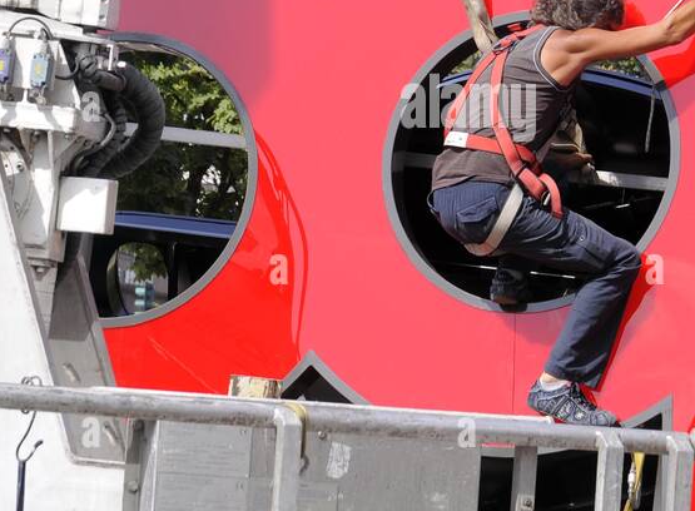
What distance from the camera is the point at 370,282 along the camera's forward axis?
19.8 m

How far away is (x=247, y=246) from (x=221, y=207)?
1641 inches

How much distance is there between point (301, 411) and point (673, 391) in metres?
7.49

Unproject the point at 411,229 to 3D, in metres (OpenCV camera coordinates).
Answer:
(0.39, -0.16, 21.97)

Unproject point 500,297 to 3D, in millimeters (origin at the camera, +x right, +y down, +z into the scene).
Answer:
(818, 225, 19120)

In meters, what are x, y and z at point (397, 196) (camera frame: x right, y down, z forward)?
(0.28, -0.33, 20.08)

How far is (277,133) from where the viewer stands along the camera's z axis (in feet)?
66.4

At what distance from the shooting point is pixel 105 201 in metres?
15.7

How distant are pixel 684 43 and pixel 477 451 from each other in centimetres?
650

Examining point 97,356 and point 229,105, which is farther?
point 229,105

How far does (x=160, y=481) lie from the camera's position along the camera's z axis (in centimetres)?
1268

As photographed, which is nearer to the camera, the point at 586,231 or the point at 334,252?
the point at 586,231

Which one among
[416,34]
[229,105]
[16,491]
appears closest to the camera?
[16,491]

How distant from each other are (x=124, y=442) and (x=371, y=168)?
5710 mm

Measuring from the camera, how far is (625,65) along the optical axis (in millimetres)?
51404

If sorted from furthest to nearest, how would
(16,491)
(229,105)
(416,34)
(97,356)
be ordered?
1. (229,105)
2. (416,34)
3. (97,356)
4. (16,491)

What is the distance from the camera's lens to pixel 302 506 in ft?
40.3

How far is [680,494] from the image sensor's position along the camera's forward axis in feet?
40.7

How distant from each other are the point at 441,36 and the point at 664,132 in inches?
135

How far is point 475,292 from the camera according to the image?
77.7 feet

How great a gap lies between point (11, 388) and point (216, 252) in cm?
1526

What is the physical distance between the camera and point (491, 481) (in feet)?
78.3

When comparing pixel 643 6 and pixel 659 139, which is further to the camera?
pixel 659 139
